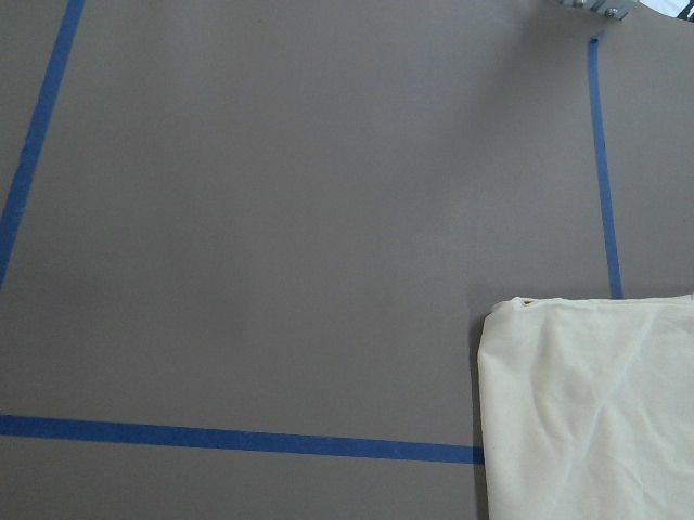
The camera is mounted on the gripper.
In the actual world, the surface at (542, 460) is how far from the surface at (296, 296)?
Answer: From the surface at (542, 460) to the surface at (296, 296) it is 18.3 cm.
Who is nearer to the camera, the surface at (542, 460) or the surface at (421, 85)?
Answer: Of the surface at (542, 460) and the surface at (421, 85), nearest the camera position is the surface at (542, 460).
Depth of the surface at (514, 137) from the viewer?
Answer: Relative to the camera, the surface at (514, 137) sits at a depth of 38.3 cm.
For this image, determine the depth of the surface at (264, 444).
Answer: The distance from the camera to the surface at (264, 444) comes out to 27.9 cm.
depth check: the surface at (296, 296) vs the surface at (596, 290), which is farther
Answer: When the surface at (296, 296) and the surface at (596, 290) are compared by camera distance, the farther is the surface at (596, 290).
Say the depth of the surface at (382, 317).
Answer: The camera is separated from the surface at (382, 317) by 31.6 cm.
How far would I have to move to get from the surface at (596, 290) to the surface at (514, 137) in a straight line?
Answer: Straight-line distance, the surface at (596, 290) to the surface at (514, 137): 12.9 cm.
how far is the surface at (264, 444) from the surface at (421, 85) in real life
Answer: The distance of the surface at (421, 85) from the surface at (264, 444) is about 27.3 cm.
